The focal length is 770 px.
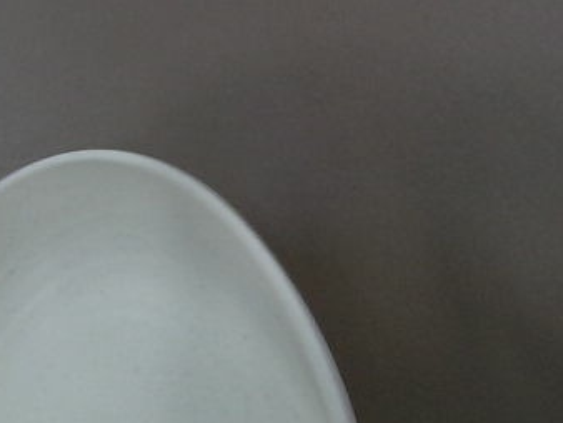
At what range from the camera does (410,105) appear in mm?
217

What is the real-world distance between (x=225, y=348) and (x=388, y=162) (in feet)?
0.225

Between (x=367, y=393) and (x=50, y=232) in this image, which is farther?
(x=50, y=232)

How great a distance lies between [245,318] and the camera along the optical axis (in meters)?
0.211

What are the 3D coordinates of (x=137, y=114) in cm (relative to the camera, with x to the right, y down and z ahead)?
(-4.9, -3.3, 26.0)

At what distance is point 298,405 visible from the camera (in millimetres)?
201

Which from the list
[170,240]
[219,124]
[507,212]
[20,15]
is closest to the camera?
[507,212]

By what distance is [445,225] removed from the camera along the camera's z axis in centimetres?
20.6

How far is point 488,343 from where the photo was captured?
19.5 cm

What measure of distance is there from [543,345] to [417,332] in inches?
1.25

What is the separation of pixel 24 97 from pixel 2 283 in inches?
3.18

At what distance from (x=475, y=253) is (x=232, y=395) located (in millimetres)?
75

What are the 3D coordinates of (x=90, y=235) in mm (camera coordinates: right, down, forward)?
(-56, 7, 229)

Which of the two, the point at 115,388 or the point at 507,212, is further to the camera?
the point at 115,388

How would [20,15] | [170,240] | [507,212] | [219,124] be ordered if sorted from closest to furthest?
[507,212], [170,240], [219,124], [20,15]

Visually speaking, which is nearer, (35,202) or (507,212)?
(507,212)

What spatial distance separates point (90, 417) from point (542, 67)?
16.2cm

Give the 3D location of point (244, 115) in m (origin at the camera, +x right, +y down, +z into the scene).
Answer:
(-0.012, -0.030, 0.242)

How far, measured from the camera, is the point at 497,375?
0.193 metres

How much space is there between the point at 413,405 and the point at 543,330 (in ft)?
0.125

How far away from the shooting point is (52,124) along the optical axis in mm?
277

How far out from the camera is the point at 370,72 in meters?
0.225

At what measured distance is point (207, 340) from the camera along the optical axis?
0.711ft
